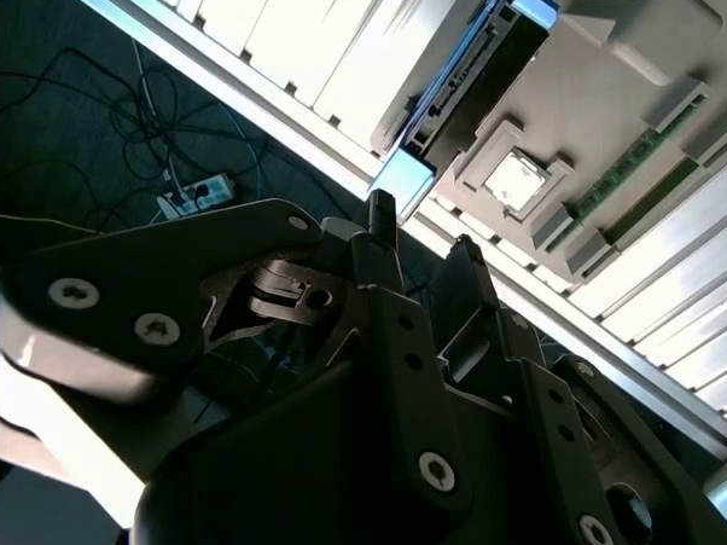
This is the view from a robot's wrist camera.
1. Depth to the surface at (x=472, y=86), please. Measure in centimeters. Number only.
19.1
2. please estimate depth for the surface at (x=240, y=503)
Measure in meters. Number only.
0.058
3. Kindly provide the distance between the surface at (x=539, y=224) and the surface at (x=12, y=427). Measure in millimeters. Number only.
349
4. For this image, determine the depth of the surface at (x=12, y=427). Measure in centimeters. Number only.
8.1
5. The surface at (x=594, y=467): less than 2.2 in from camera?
No
